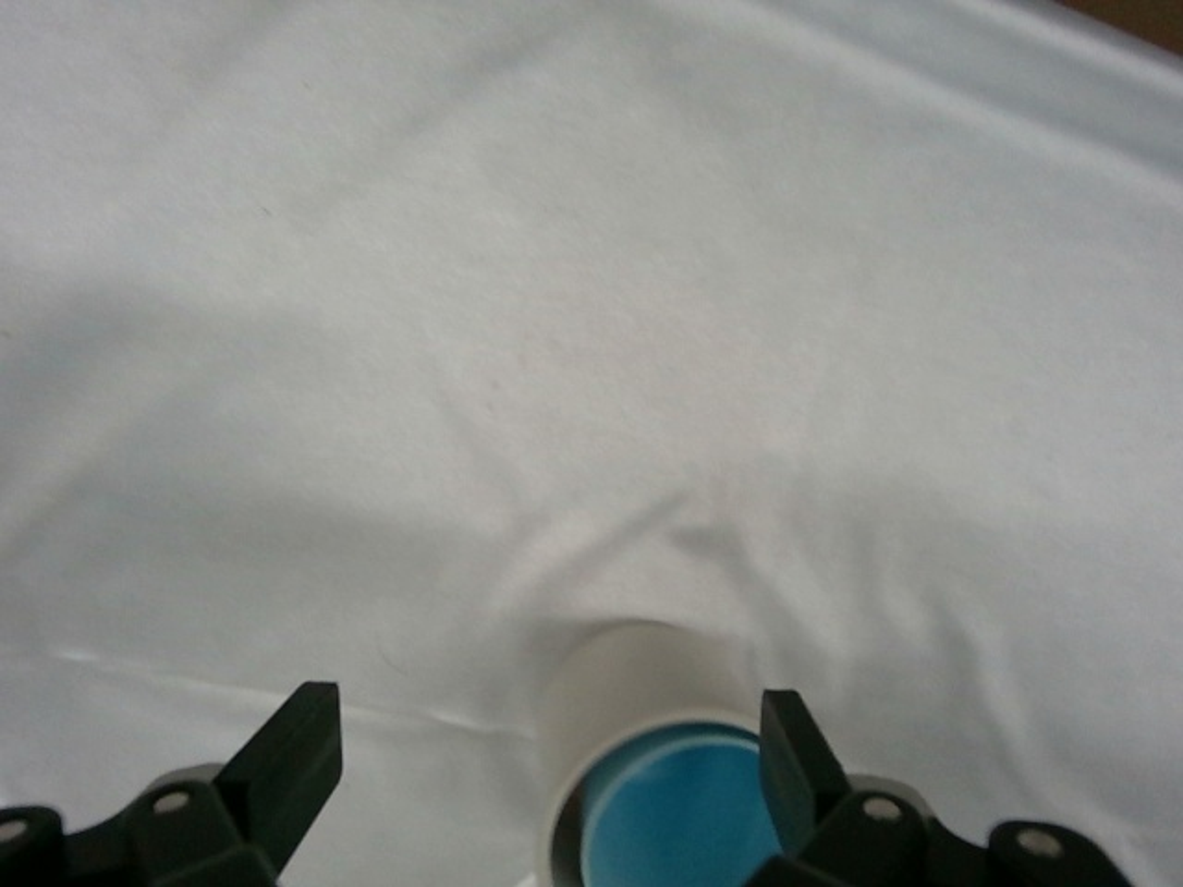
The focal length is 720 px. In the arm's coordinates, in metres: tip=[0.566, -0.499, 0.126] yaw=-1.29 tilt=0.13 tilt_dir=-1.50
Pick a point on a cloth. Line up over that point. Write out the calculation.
Cloth: at (453, 337)
Where the gripper would land: (531, 569)
Gap right in the picture: about -0.027 m
Gap up in the picture: about 0.093 m
Picture right, in the arm's axes = (cos(yaw), sin(yaw)) = (cos(-1.29), sin(-1.29)) = (0.277, -0.961)
Picture up, in the arm's axes = (-sin(yaw), cos(yaw)) = (0.961, 0.277)
Move = gap right * picture right + gap up * picture up = -0.027 * (0.277, -0.961) + 0.093 * (0.961, 0.277) = (0.082, 0.052) m
New position = tip + move = (0.566, -0.499) + (0.082, 0.052) = (0.648, -0.447) m
Length of the move = sqrt(0.082^2 + 0.052^2) = 0.097 m
Lined up before the move (within 0.02 m)? 0.097 >= 0.02, so no
